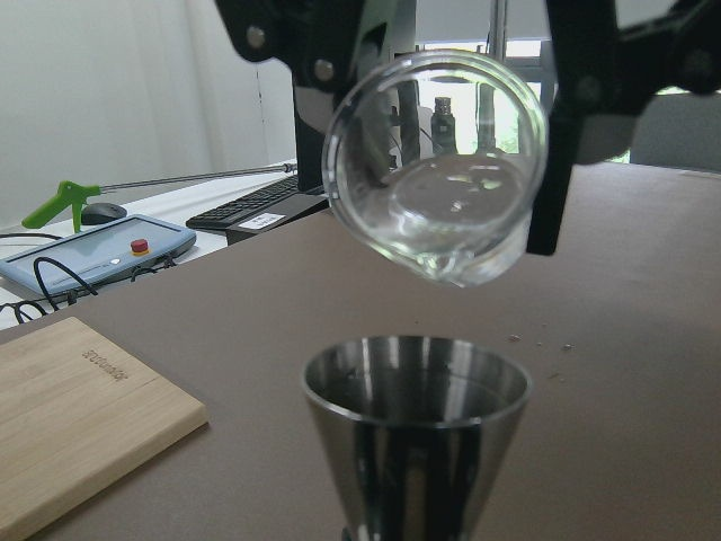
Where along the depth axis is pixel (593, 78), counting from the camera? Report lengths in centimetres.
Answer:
13.6 centimetres.
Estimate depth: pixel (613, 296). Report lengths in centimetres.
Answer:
56.9 centimetres.
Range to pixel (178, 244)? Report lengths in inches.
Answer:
38.7 inches.
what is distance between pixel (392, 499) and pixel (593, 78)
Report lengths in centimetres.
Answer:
11.4 centimetres.
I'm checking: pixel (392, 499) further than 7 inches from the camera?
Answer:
Nope.
